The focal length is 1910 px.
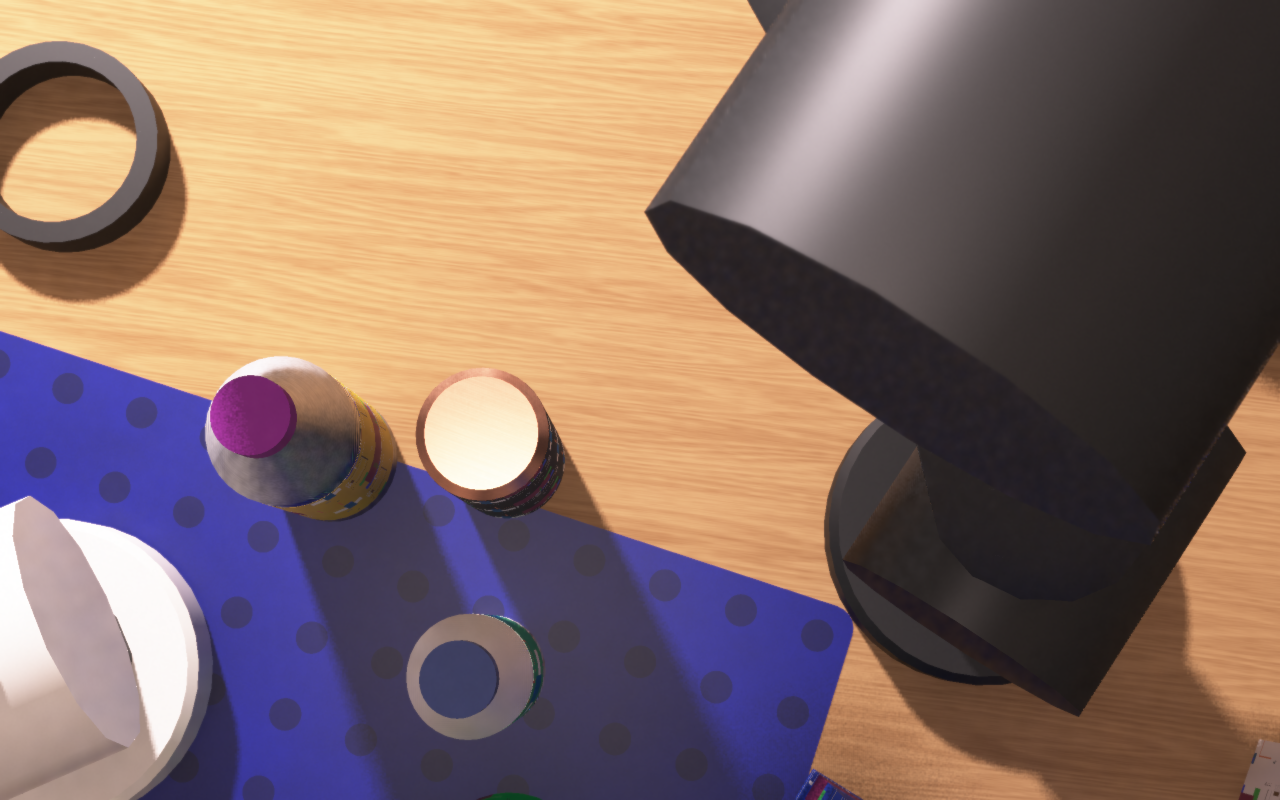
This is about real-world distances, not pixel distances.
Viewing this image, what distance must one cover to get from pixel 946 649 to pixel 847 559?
0.488 ft

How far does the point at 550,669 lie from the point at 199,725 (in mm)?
161

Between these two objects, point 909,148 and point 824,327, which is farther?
point 824,327

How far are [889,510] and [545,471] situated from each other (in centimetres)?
15.5

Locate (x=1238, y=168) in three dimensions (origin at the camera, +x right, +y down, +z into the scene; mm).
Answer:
(91, -35, 291)

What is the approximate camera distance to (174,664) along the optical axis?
844 mm

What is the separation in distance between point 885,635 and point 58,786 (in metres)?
0.369

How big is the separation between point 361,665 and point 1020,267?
63.8cm

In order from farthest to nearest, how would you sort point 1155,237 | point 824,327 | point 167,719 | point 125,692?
point 167,719, point 125,692, point 824,327, point 1155,237

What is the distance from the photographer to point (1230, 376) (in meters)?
0.305

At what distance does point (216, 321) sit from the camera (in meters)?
0.897

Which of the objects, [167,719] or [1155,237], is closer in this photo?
[1155,237]

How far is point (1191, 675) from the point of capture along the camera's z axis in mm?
873

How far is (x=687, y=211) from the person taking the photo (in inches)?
12.33

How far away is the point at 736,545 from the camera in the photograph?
88.2 cm

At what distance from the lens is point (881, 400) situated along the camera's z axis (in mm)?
362

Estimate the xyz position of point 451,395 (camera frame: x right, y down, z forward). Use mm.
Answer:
(-75, -2, 757)

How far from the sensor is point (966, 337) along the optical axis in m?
0.282

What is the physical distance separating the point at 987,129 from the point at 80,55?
2.262ft

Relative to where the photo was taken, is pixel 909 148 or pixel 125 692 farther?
pixel 125 692

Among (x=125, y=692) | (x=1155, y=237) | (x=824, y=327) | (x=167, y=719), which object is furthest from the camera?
(x=167, y=719)

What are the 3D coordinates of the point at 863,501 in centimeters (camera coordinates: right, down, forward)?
(9.9, 4.5, 84.9)

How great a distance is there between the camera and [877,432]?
2.797 ft
